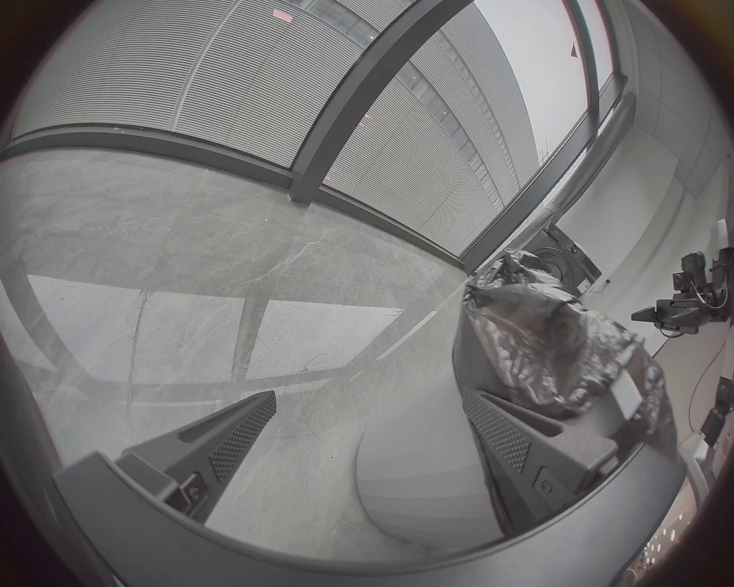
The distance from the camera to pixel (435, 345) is forty-six centimetres.
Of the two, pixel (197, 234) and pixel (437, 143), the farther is pixel (437, 143).
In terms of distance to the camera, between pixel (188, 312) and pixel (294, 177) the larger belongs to pixel (294, 177).
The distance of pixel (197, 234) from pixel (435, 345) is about fifty-four centimetres.
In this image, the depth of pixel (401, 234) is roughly ninety-nine centimetres.
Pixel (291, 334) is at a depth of twenty-six centimetres.
